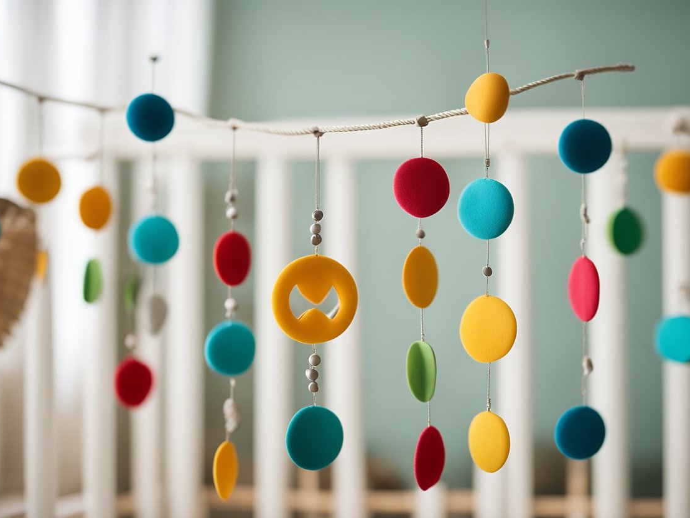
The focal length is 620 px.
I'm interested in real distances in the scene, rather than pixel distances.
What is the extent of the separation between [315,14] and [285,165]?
66cm

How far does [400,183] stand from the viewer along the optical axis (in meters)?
0.48

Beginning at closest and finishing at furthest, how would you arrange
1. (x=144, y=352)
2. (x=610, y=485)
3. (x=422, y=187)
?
(x=422, y=187) → (x=610, y=485) → (x=144, y=352)

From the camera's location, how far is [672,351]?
2.32 feet

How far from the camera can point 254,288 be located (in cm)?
142

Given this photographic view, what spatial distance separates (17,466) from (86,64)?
0.76 m

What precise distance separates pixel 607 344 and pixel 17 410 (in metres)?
1.01

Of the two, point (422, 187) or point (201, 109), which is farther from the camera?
point (201, 109)

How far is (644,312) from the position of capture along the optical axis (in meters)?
1.32

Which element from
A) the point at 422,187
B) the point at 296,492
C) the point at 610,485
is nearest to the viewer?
the point at 422,187

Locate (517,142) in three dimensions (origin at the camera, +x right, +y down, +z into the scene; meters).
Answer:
(0.24, -0.16, 0.86)

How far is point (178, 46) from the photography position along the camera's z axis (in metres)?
1.38

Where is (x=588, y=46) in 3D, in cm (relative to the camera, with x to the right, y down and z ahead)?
(53, -46, 135)

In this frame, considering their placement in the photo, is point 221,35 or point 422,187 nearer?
point 422,187

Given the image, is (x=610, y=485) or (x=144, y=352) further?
(x=144, y=352)

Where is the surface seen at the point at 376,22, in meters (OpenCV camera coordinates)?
(0.07, -0.54, 1.42)

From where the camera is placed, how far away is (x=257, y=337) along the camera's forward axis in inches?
39.3

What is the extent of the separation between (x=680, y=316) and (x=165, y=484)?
40.5 inches

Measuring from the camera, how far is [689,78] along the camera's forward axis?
132 centimetres

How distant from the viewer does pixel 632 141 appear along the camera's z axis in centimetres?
84

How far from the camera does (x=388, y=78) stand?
1416mm

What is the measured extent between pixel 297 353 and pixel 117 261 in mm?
531

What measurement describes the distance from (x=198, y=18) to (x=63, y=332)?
2.44 feet
